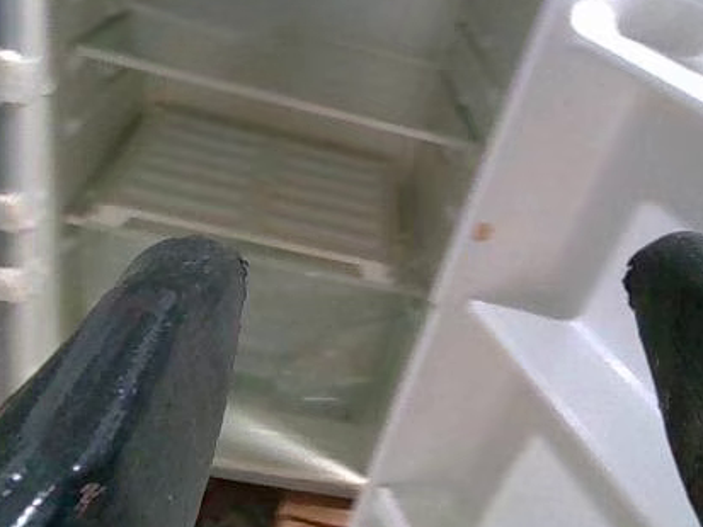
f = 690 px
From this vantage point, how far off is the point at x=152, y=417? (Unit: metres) The camera is 0.067 metres from the point at x=152, y=417.
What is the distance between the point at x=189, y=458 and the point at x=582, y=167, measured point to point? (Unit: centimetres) That's roughly 39.5 centimetres.
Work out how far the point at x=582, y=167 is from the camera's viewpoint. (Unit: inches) It's roughly 16.9 inches from the lens.
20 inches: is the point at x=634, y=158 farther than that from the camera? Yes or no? no
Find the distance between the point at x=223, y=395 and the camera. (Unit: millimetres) About 98 millimetres.
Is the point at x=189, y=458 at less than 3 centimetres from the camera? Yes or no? no
